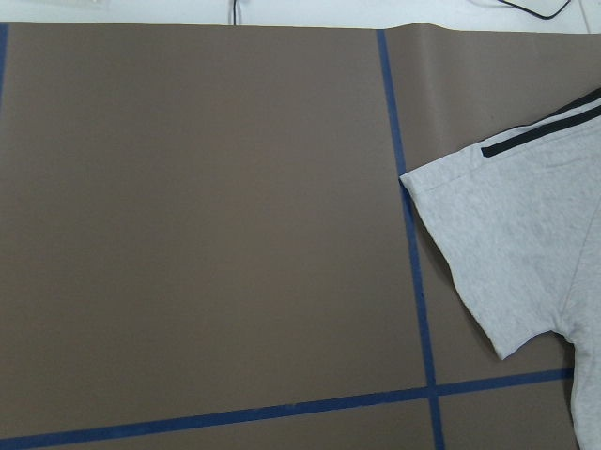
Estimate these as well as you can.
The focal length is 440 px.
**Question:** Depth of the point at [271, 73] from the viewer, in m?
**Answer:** 0.474 m

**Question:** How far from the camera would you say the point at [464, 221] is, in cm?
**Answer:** 46.3 cm

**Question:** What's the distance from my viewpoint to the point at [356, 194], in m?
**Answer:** 0.454 m

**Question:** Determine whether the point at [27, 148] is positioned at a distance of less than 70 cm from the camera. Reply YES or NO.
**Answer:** YES

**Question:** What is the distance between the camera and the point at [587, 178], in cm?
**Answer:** 49.5 cm

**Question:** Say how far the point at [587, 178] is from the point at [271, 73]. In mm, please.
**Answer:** 375 mm

